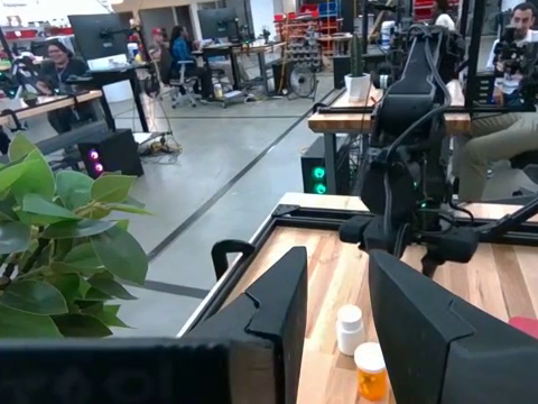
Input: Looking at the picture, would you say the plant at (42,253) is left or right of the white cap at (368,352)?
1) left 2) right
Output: 1
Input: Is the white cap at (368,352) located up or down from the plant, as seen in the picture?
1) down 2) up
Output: 1
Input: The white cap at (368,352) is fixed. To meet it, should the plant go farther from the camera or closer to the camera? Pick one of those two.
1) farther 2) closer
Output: 1
